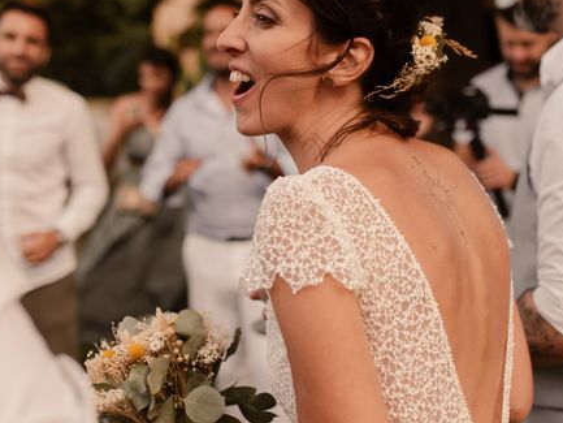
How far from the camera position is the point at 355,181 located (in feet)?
5.90

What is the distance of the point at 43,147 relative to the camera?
523cm

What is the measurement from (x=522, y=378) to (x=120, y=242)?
20.0 feet

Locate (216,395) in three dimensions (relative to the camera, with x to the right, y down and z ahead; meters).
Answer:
(-0.13, 0.37, 2.04)

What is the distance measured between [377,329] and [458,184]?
41cm

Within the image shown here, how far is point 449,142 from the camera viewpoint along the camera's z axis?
14.7 feet

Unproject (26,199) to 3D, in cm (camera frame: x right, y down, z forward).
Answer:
(-132, -6, 520)

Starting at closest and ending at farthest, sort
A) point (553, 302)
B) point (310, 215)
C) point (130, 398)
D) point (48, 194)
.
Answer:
point (310, 215)
point (130, 398)
point (553, 302)
point (48, 194)

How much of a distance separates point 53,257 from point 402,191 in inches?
146

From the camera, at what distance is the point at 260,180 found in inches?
223

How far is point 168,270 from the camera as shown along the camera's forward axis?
792 cm

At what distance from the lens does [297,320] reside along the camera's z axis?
1660 mm

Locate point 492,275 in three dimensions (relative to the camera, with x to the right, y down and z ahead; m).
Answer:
(0.42, 0.13, 2.00)

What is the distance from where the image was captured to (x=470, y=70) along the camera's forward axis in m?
7.35

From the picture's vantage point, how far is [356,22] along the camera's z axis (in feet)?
6.49

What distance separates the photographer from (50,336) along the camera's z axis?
5.39m

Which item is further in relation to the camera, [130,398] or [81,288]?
[81,288]

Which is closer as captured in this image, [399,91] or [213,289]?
[399,91]

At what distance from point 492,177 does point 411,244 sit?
2678 millimetres

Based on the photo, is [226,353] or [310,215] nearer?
[310,215]

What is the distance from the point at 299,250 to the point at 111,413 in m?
0.65

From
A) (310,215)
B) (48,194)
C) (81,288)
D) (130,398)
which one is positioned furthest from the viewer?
(81,288)

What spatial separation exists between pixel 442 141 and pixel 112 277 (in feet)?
14.2
